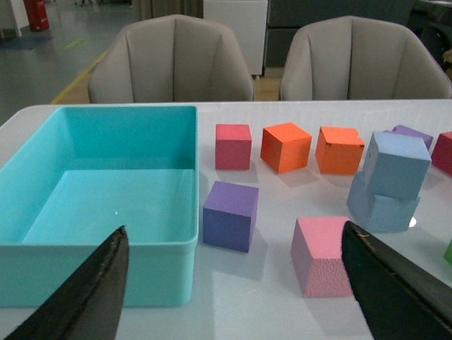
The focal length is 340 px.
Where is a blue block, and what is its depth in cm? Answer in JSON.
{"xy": [397, 160], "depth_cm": 39.4}
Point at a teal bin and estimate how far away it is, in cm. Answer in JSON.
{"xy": [98, 169], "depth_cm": 58.0}
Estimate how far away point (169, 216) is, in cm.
47.6
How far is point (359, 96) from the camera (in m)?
1.048
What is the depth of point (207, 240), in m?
0.423
